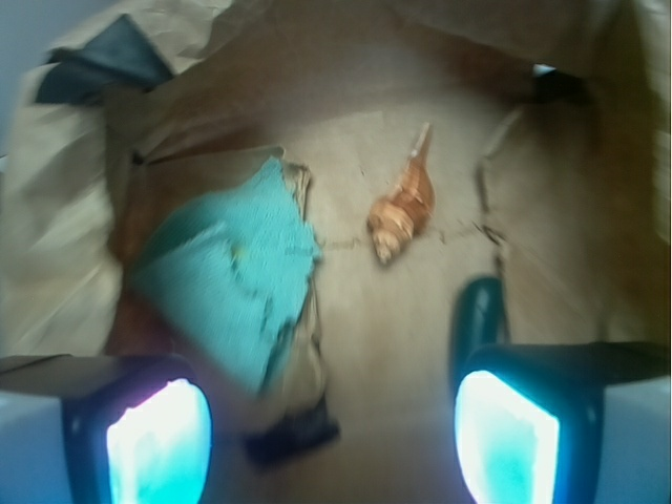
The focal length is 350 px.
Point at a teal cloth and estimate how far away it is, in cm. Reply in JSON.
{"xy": [225, 268], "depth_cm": 15.9}
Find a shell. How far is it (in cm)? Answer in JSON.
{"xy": [400, 214], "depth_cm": 16.7}
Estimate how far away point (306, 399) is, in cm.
16.2
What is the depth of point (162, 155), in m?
0.195
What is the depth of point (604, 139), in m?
0.170
